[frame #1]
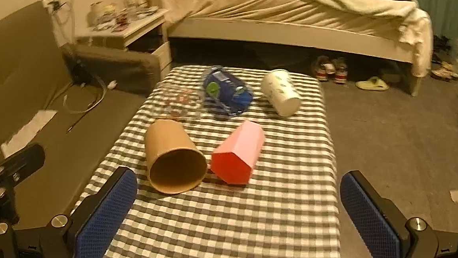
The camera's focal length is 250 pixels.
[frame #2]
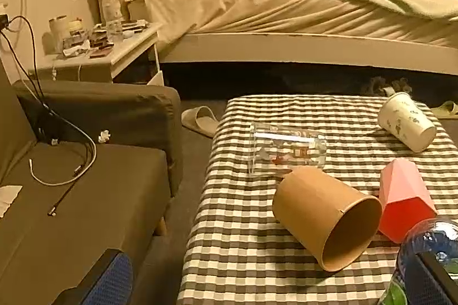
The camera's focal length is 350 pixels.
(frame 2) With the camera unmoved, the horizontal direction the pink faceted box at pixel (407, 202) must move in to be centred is left.
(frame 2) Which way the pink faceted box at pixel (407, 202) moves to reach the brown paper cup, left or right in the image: left.
